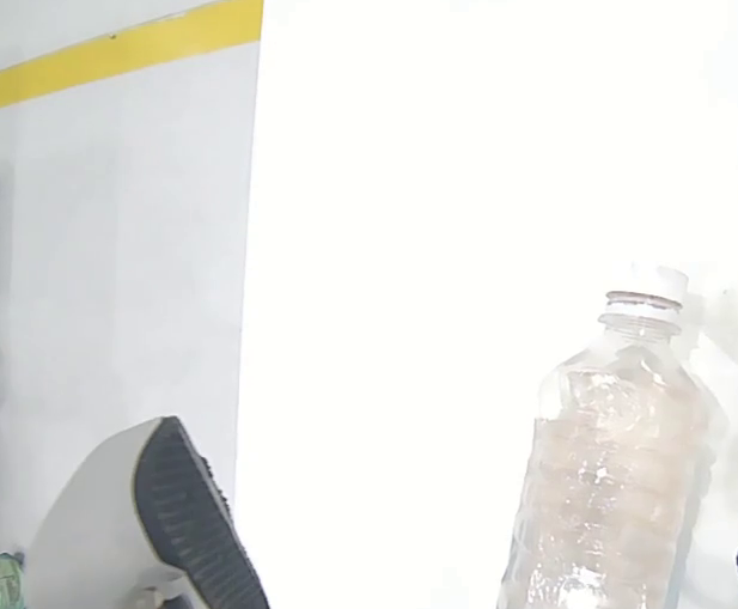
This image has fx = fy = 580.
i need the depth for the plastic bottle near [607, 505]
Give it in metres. about 0.188 meters
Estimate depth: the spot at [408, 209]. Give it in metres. about 0.312 meters
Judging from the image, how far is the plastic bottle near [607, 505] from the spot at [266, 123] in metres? about 0.287 meters
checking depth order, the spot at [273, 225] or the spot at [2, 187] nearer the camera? the spot at [273, 225]
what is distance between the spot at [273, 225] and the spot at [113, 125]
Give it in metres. about 1.261 meters
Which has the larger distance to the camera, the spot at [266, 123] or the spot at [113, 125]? the spot at [113, 125]
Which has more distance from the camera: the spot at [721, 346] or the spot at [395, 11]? the spot at [395, 11]
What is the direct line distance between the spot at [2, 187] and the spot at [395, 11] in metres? about 1.613 meters
